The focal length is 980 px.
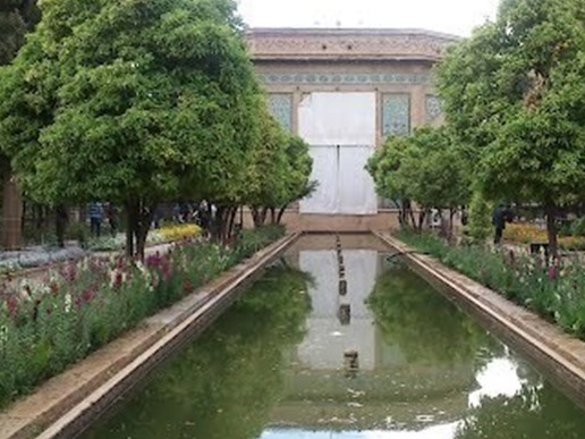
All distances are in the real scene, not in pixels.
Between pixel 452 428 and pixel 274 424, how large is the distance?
60.8 inches

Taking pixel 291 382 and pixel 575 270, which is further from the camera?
pixel 575 270

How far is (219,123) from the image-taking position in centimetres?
1320

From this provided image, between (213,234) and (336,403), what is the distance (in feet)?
56.6

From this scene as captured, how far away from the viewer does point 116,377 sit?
919 centimetres

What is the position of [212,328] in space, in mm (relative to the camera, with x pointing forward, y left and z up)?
(14521, 1175, -1602)

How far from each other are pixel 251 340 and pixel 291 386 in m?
3.34

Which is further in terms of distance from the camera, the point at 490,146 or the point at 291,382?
the point at 490,146

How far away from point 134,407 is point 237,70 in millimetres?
6090

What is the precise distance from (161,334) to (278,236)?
27.7 metres

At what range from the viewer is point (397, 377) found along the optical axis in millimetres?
10739

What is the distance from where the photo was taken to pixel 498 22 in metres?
14.1

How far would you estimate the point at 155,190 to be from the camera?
524 inches

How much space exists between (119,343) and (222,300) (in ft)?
21.1

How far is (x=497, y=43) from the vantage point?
14041 millimetres

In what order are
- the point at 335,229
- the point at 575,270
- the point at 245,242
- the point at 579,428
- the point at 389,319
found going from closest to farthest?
the point at 579,428 → the point at 575,270 → the point at 389,319 → the point at 245,242 → the point at 335,229

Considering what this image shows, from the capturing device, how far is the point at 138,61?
12.9m

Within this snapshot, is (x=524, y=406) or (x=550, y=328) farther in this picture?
(x=550, y=328)

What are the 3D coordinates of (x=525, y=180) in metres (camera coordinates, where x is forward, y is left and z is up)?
(13.46, -3.21, 0.53)

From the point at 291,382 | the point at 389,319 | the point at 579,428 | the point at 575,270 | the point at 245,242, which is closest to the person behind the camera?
the point at 579,428

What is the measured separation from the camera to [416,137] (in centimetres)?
3397

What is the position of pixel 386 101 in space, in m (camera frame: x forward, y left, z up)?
(49.80, -4.75, 5.98)

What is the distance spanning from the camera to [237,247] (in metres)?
25.4
